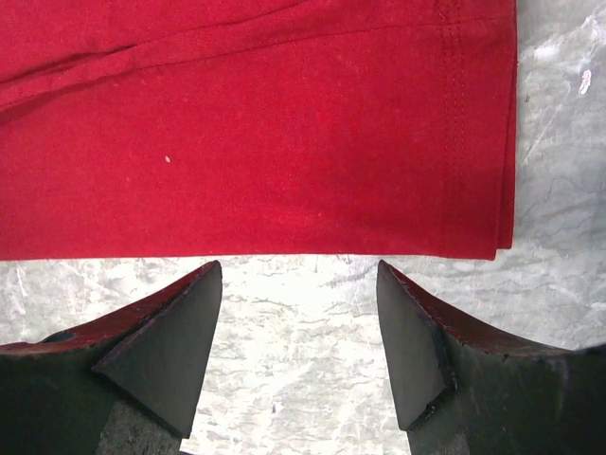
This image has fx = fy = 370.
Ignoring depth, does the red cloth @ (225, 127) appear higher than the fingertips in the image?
yes
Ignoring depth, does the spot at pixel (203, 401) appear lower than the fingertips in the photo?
yes
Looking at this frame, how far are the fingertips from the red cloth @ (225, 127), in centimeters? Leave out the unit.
9.3
